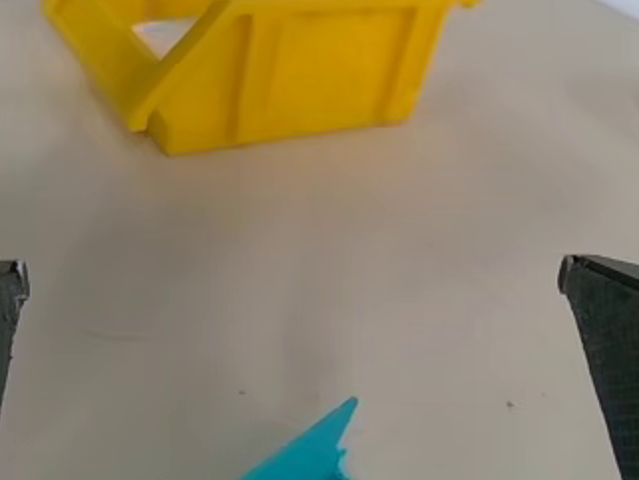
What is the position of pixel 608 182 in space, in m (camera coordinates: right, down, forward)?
(0.163, -0.033, 0.454)

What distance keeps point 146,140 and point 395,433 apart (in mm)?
207

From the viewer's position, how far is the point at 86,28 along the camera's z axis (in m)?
0.378

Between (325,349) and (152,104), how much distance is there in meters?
0.135

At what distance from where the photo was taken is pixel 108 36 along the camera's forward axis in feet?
1.203

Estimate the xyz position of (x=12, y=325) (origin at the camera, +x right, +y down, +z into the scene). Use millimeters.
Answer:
(-40, 11, 99)

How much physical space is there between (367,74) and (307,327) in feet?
0.500

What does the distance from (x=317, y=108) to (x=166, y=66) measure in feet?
0.310

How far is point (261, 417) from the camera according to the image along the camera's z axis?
10.57 inches

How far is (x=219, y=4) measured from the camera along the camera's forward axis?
0.320 meters

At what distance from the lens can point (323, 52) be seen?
369 millimetres

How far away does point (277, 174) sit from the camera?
0.396 m

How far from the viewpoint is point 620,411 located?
0.092 metres

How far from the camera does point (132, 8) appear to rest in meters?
0.411

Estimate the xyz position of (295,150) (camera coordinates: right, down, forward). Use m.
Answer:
(-0.013, -0.048, 0.416)

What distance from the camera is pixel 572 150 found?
478 mm
